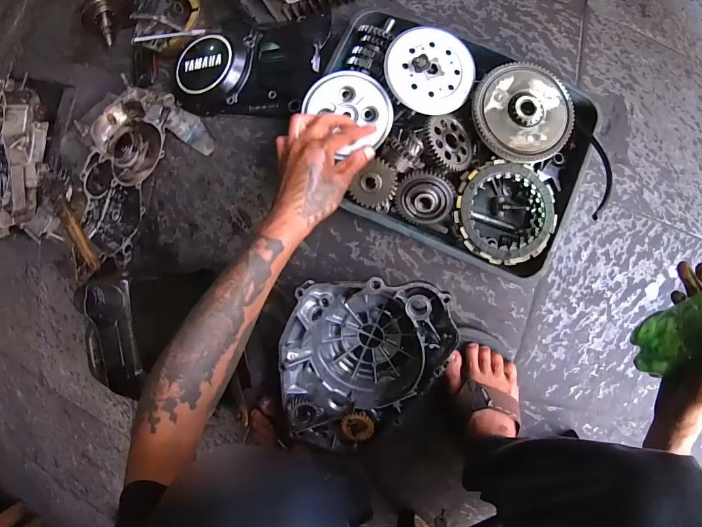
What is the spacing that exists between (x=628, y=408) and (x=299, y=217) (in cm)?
54.7

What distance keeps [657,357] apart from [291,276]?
1.483 feet

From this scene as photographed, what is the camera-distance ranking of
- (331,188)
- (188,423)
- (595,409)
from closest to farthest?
(188,423), (331,188), (595,409)

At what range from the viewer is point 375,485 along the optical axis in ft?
1.817

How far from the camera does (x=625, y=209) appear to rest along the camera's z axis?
46.5 centimetres

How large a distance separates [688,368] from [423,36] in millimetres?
438

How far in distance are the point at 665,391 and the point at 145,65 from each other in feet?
2.723

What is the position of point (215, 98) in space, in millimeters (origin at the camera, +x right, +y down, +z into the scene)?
(-201, -243, 536)

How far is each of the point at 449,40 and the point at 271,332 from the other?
44.6 cm

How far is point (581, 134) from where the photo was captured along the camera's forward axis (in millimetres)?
446

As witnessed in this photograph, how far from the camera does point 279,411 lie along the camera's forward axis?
1.776ft

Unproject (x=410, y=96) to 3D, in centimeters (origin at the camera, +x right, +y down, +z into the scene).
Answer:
(6.6, -19.5, 43.5)

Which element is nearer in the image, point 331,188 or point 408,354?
point 331,188

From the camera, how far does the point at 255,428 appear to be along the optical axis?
0.544m

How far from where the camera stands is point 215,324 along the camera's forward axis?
0.330m

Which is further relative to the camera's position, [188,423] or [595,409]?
[595,409]

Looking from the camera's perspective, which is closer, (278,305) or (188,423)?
(188,423)

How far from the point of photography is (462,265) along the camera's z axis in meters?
0.516

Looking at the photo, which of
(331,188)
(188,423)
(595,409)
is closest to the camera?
(188,423)

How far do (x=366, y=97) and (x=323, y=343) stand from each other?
0.322m

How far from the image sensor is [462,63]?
429 mm

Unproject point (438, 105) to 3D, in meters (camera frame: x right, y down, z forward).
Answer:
(0.100, -0.187, 0.441)

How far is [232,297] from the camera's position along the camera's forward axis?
0.344 metres
